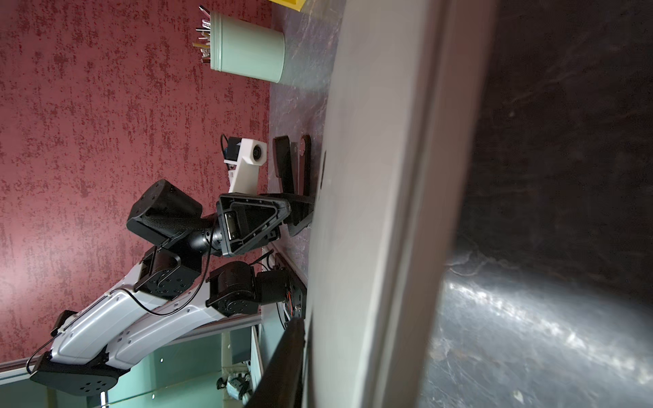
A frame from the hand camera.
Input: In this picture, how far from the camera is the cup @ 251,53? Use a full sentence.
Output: Along the camera's viewing axis, the cup @ 251,53 is 51.2 cm out.
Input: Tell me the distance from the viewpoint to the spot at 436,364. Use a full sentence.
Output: The spot at 436,364 sits 17.7 cm from the camera.
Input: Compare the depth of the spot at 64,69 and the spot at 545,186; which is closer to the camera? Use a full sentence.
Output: Between the spot at 64,69 and the spot at 545,186, the one closer to the camera is the spot at 545,186.
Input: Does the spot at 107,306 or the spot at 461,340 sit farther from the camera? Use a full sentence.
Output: Of the spot at 107,306 and the spot at 461,340, the more remote from the camera is the spot at 107,306.
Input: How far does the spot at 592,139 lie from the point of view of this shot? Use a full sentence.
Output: Along the camera's viewing axis, the spot at 592,139 is 10.3 cm out.
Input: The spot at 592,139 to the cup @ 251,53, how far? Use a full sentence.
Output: The cup @ 251,53 lies at a distance from the spot at 592,139 of about 57.0 cm.
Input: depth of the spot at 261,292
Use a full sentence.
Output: Seen from the camera, the spot at 261,292 lies at a depth of 44.9 cm.
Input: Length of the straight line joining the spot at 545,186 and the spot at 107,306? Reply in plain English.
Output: Straight-line distance, the spot at 545,186 to the spot at 107,306: 50.9 cm.
